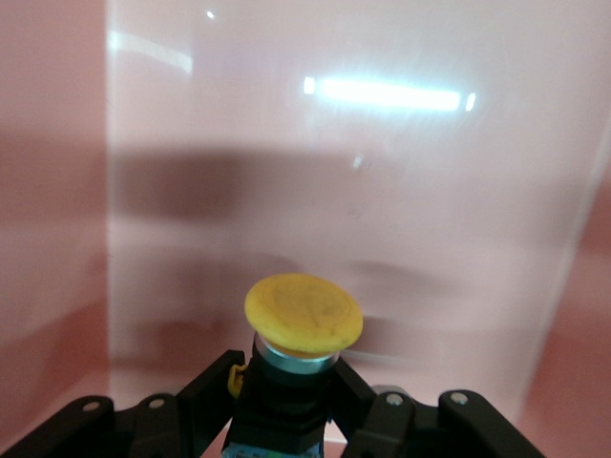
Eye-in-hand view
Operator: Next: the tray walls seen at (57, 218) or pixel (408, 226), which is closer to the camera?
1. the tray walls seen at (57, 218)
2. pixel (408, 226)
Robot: 1. the tray walls seen at (57, 218)
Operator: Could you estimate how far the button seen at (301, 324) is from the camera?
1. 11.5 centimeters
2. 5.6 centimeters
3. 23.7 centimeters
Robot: 1. 11.5 centimeters
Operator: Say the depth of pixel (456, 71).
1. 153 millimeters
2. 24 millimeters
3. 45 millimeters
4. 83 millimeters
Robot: 1. 153 millimeters
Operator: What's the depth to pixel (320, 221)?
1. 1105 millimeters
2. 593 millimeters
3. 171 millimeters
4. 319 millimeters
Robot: 3. 171 millimeters
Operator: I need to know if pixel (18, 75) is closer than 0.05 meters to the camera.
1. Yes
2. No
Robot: 2. No
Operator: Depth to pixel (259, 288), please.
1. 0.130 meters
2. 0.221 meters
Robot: 1. 0.130 meters
